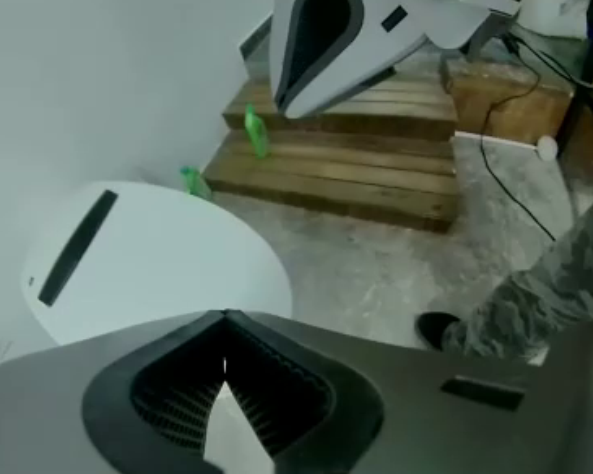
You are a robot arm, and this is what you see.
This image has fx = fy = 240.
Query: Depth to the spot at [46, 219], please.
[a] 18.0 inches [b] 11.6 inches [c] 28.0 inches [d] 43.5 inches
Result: [a]
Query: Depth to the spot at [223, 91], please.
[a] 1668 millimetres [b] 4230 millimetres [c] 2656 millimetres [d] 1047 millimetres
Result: [d]
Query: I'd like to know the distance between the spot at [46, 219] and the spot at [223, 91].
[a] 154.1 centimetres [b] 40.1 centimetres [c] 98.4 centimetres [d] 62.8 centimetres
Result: [c]
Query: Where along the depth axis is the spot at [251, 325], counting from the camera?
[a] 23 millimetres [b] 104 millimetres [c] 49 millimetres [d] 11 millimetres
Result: [b]
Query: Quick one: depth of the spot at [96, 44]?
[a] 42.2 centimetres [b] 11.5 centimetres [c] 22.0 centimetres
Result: [a]
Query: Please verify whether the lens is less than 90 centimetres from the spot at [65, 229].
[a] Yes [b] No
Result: [a]
